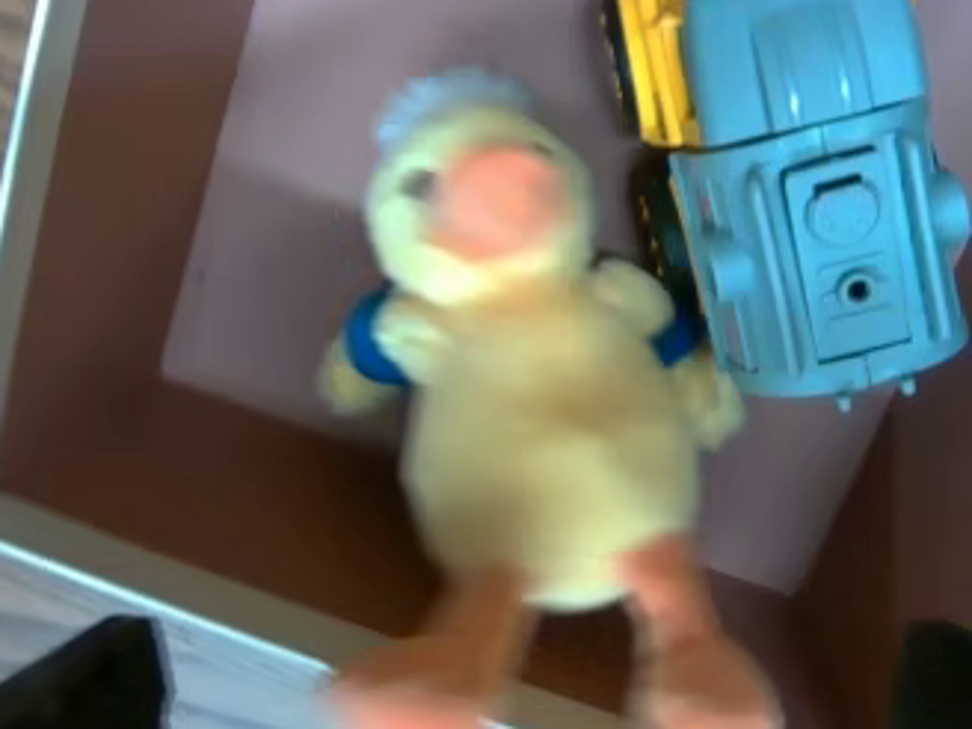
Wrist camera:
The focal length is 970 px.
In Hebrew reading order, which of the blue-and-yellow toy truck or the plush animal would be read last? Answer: the plush animal
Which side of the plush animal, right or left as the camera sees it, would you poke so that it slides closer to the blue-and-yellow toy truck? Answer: left
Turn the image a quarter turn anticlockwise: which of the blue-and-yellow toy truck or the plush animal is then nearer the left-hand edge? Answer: the blue-and-yellow toy truck
